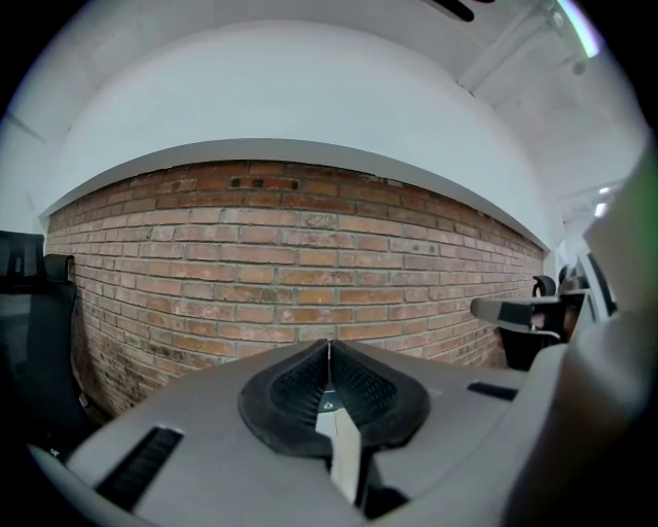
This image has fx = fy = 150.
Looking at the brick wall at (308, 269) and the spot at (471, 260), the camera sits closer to the brick wall at (308, 269).
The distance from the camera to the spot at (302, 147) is 36 cm.
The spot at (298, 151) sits 38 cm from the camera.
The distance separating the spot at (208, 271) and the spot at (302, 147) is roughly 45 cm.
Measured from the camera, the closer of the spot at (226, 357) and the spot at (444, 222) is the spot at (226, 357).
